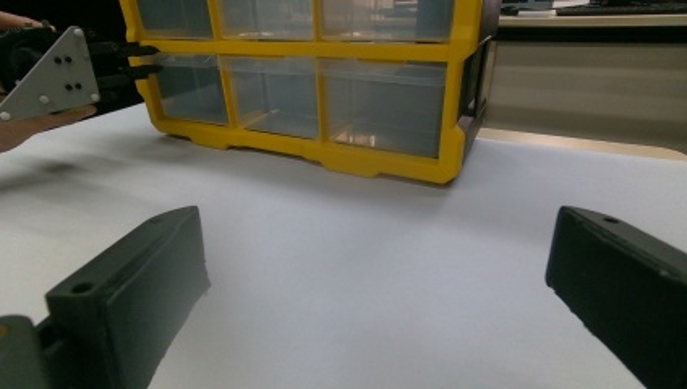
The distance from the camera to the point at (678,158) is 15.4 inches.
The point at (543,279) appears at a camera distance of 8.2 inches.
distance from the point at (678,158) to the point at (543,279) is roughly 12.8 inches
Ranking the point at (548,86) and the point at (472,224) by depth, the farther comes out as the point at (548,86).
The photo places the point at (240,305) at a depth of 7.9 inches.
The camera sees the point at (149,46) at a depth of 15.3 inches.
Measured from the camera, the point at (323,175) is 13.4 inches away.
